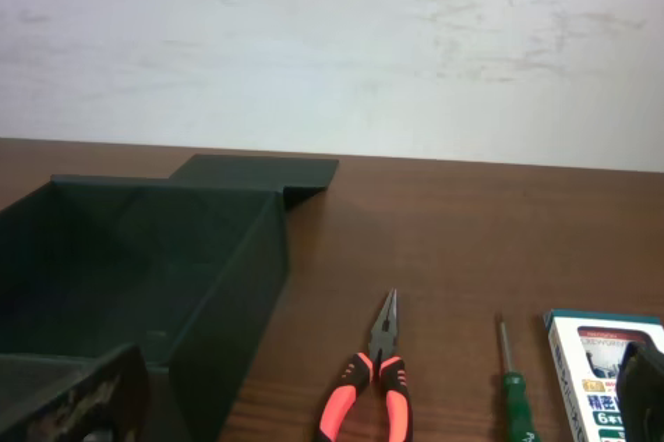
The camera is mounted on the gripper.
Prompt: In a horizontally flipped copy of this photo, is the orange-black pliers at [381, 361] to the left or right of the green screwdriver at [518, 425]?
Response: Right

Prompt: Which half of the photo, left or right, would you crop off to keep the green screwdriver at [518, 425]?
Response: Left

